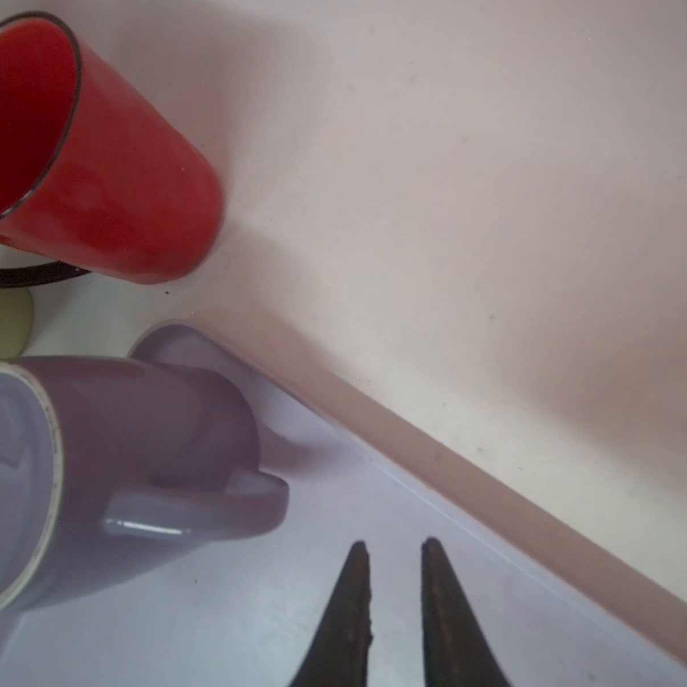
If we cropped this photo down to only its right half, would the handle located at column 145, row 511 still be in it?
=> no
To move the handle farther from the middle of the picture, which way would it have to go, right or left?
=> left
In a horizontally flipped, selfie-style version of this photo, is the red mug on the left or right?
=> right
